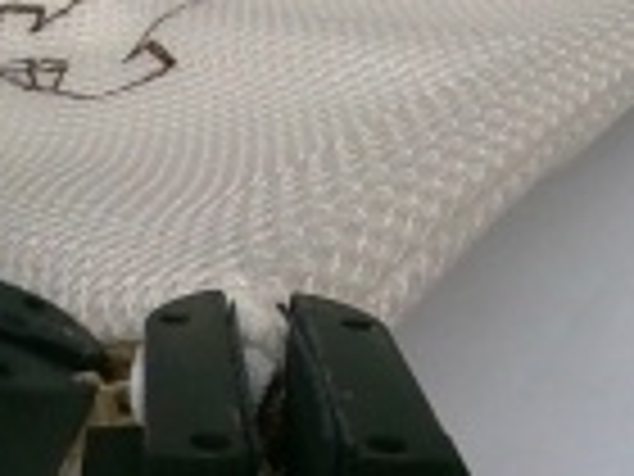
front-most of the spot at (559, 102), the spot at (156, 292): spot at (156, 292)
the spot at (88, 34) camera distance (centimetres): 26.0
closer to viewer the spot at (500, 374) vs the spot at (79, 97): spot at (500, 374)
